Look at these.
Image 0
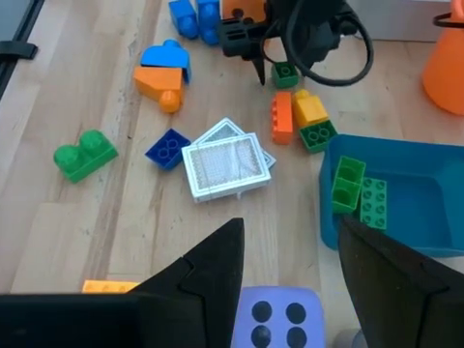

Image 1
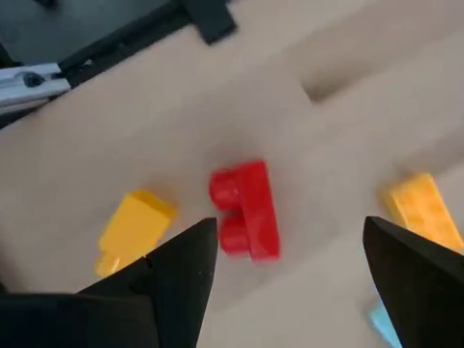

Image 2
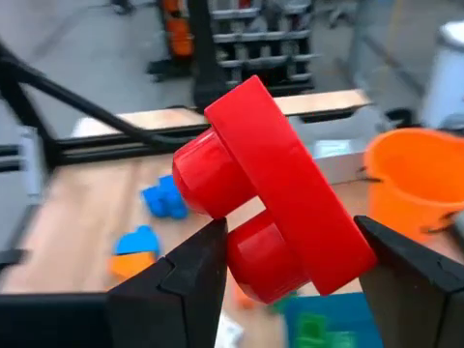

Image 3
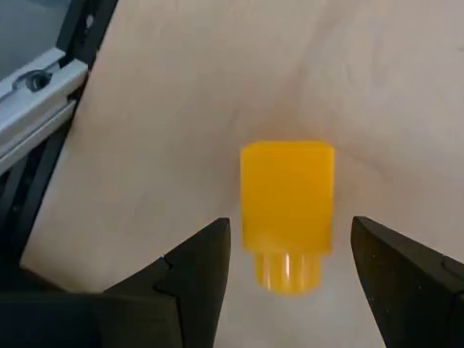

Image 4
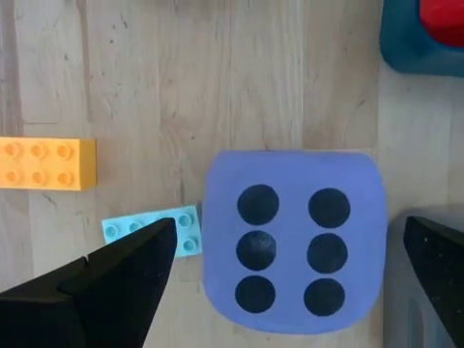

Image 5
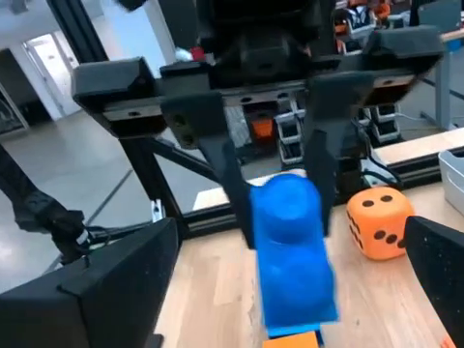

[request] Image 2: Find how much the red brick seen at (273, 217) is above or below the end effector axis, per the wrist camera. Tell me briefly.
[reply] Looks like 1.4 centimeters up.
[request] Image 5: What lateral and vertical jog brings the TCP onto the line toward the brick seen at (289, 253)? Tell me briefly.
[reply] 0.2 centimeters right and 1.8 centimeters down, roughly.
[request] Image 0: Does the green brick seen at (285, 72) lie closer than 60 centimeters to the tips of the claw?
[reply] yes
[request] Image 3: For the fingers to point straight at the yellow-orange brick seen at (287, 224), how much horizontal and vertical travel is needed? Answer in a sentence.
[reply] It needs 0.1 centimeters left and 0.4 centimeters up.
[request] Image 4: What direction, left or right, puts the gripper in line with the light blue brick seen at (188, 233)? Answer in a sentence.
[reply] The answer is left.
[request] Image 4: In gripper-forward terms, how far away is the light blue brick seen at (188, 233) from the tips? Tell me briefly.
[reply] Around 7.8 centimeters to go.
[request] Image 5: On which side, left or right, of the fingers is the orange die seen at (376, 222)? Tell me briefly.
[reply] Right!
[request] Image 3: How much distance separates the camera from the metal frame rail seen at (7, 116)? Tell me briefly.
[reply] About 12.0 centimeters from the camera.
